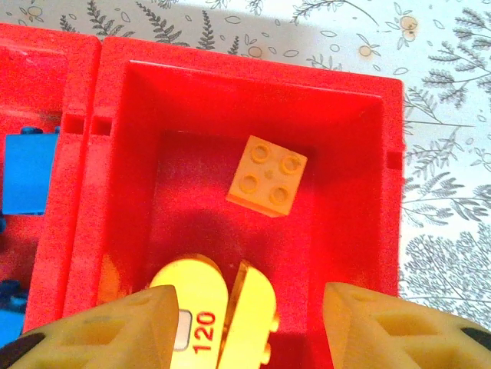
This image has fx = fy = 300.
(1) Determine whether the orange brick at x=270, y=171 is down or up from the red tray at x=178, y=111 in the image.
Solution: Down.
(2) Can you tell me if the orange brick at x=270, y=171 is right or left of the red tray at x=178, y=111 in this shot?
Solution: Right.
(3) To line up with the dark blue lego at x=29, y=150, does the gripper go right or left?
Solution: Left.
